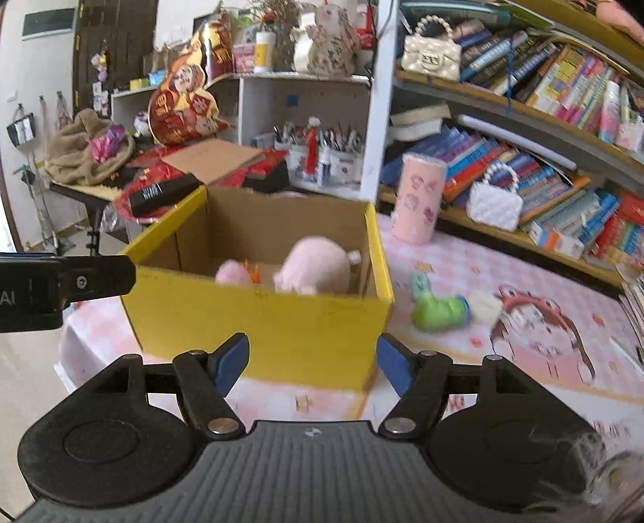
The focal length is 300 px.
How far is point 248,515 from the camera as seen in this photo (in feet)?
0.110

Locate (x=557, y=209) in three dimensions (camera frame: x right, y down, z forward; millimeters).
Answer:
(594, -141, 535)

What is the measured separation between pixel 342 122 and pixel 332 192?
11.50 inches

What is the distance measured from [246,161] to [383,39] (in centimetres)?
43.5

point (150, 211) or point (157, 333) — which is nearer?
point (157, 333)

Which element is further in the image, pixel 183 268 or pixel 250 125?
pixel 250 125

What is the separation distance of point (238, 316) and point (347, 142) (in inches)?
29.44

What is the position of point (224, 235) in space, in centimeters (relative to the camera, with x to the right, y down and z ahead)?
(-13.1, -4.7, 43.6)

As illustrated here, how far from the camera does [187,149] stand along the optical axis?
2.572 feet

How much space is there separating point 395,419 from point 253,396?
0.778 ft

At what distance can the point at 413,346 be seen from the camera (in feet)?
1.100

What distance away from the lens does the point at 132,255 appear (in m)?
0.251

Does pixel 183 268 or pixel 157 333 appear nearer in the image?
pixel 157 333

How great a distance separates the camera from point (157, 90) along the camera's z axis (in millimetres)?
736

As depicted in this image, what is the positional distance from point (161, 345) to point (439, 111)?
686mm

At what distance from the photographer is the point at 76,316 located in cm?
31.4

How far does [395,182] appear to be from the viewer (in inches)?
27.37

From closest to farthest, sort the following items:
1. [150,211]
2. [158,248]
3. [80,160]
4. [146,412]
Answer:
[146,412]
[158,248]
[150,211]
[80,160]

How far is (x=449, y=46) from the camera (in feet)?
1.440

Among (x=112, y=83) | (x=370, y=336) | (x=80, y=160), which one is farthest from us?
(x=112, y=83)

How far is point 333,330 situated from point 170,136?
861 mm

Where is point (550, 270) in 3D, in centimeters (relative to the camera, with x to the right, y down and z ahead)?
(56.7, 0.7, 54.8)

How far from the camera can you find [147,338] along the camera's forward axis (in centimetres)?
27.1
